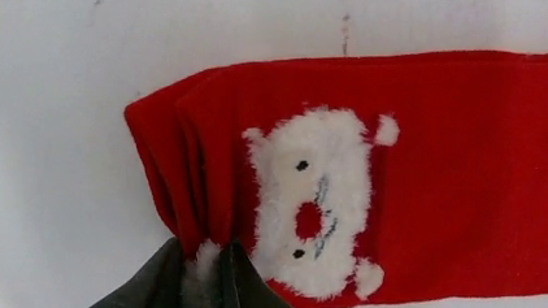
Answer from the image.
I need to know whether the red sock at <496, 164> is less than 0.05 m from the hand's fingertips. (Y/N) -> N
